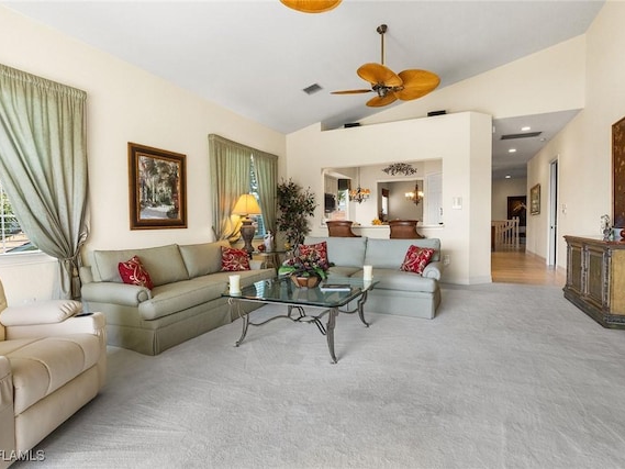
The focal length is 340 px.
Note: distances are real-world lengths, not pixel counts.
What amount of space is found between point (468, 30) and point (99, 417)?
5816mm

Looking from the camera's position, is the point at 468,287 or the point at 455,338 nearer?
the point at 455,338

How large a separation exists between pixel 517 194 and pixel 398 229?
33.0 ft

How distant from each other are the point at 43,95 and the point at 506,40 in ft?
19.7

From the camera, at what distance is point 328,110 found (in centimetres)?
637

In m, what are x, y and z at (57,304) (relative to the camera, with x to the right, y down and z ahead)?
(-1.61, 0.45, 2.17)

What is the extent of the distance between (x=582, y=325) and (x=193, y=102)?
5442 millimetres

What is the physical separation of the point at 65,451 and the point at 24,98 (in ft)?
9.38

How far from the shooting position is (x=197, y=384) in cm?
234

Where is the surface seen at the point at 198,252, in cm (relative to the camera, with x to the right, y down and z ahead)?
(-144, 22, 428)

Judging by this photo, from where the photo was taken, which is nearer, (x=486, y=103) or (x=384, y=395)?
(x=384, y=395)

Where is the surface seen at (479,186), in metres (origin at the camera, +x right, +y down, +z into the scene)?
(2.92, -0.85, 5.79)

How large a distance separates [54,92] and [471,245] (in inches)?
235

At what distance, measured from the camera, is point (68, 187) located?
327 cm

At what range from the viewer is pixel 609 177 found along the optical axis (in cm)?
455

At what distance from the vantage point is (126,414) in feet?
6.58

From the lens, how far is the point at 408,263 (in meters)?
4.29

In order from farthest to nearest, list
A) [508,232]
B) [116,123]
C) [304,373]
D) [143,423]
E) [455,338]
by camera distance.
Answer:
[508,232], [116,123], [455,338], [304,373], [143,423]

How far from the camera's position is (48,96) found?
122 inches

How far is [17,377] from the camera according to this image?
1.56m

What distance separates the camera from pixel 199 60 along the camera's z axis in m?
4.08

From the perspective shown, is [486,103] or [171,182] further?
[486,103]

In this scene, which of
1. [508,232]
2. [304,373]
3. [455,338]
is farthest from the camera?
[508,232]
